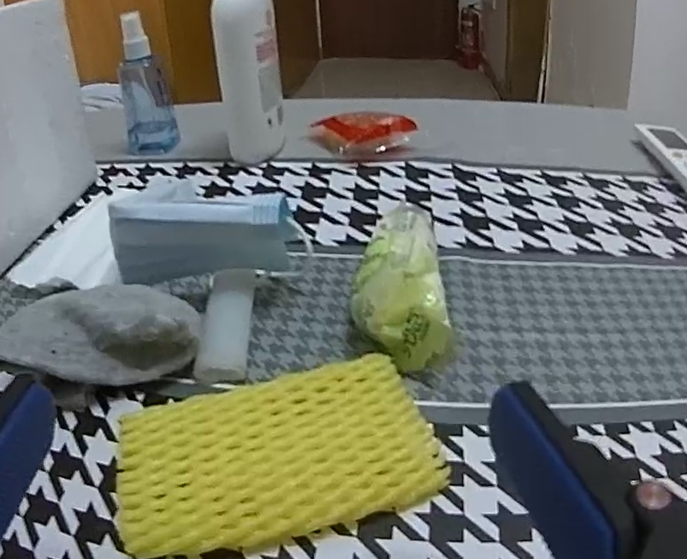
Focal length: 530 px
Along the viewing direction, how far away is the blue spray bottle @ (145, 104)? Tell me briefly.
I'd estimate 41.3 cm.
How much more distant than the grey cloth @ (98, 330) is the red packet @ (364, 133)? Tell me briefly.
by 18.3 cm
How far is the red packet @ (364, 133) located from the blue spray bottle @ (145, 104)? Tell me briefly.
Roughly 19.2 cm.
Can you estimate how far the green plastic bag @ (402, 296) is from the white pump bottle @ (248, 69)? Tell me briefly.
Somewhere around 23.3 cm.
Judge whether the spot at pixel (257, 538) lies more than 10 cm away from the camera.
yes
At what distance from the camera does the white pump bottle @ (248, 69) appear? Tell me briefly.
Estimated at 35.9 cm.
